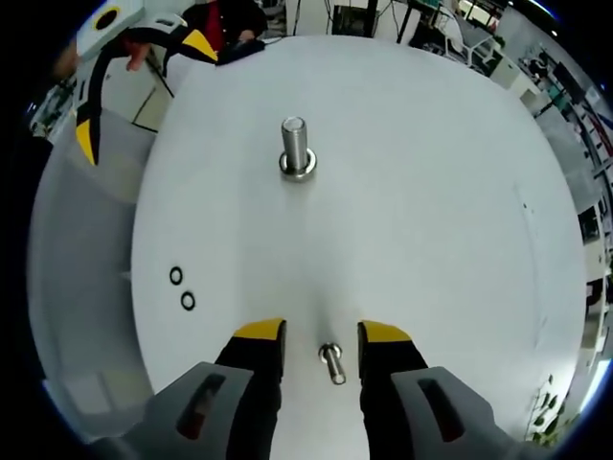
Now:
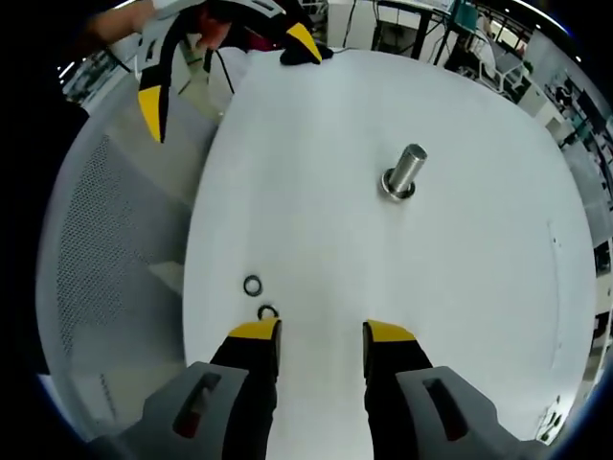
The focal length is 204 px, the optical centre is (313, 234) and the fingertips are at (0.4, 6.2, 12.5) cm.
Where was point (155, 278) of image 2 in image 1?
[114, 279]
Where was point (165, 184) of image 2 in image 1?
[118, 192]
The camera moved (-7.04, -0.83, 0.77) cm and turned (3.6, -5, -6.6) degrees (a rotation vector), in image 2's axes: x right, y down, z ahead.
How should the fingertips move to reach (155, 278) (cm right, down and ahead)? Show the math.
Match in image 1: (114, 279)
Lens distortion: too large to triangulate
Depth by eye ≈ 15.9 cm
Right of the camera ≈ -16.1 cm
Down from the camera ≈ 4.5 cm
From the fingertips = (right, down, depth) − fingertips = (-16.1, 4.5, 15.9) − (0.4, 6.2, 12.5) = (-16.5, -1.7, 3.4) cm
Would the fingertips close on that exact spot? no
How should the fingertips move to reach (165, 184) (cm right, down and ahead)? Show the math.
Match in image 1: (118, 192)
Lens distortion: too large to triangulate
Depth by eye ≈ 17.7 cm
Right of the camera ≈ -16.4 cm
Down from the camera ≈ -5.5 cm
From the fingertips = (right, down, depth) − fingertips = (-16.4, -5.5, 17.7) − (0.4, 6.2, 12.5) = (-16.8, -11.7, 5.2) cm
Would the fingertips close on that exact spot? no
